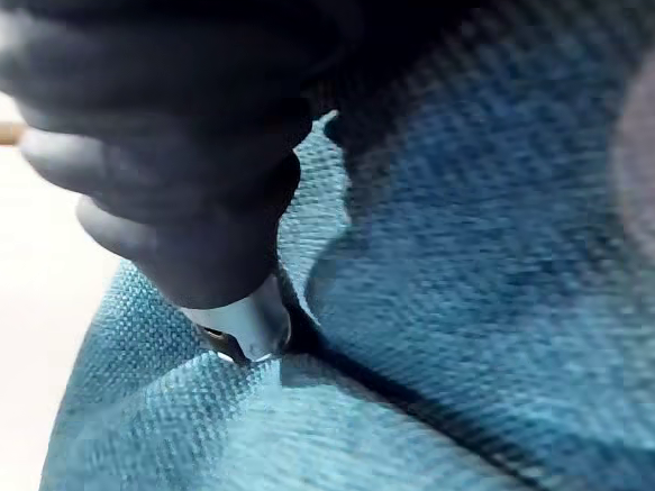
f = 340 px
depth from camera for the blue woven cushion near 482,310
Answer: Roughly 68 millimetres.
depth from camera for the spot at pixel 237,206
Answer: Roughly 65 millimetres.
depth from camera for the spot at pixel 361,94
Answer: Roughly 71 millimetres.
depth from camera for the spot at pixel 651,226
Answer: Roughly 46 millimetres.
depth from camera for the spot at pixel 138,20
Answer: Roughly 42 millimetres.
